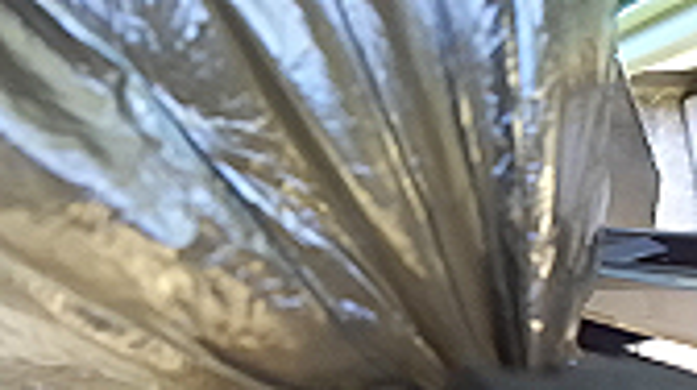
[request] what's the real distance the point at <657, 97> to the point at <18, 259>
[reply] Approximately 1492mm.
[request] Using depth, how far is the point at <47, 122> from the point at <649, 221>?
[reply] Approximately 740mm.
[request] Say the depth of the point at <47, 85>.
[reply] Approximately 83mm.
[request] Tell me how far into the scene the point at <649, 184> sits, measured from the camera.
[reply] Approximately 595mm.
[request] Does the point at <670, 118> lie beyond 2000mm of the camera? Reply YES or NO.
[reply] NO.
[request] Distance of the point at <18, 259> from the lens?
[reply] Approximately 85mm.
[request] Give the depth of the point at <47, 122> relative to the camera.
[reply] Approximately 83mm.
